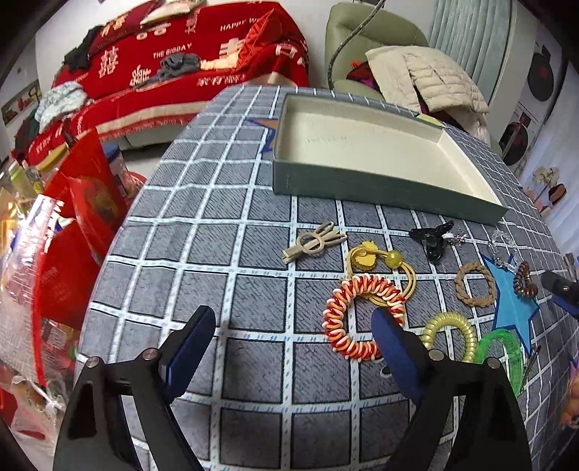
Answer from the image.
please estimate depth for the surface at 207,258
Relative to the camera, the surface at 207,258 sits at a depth of 15.1 cm.

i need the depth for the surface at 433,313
In camera coordinates, the surface at 433,313 has a depth of 13.8 cm.

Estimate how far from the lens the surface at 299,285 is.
The distance from the camera to the surface at 299,285 comes out to 14.5 cm.

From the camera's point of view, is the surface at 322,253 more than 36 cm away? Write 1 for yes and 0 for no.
0

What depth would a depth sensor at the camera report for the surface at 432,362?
From the viewpoint of this photo, the surface at 432,362 is 6.2 cm away.

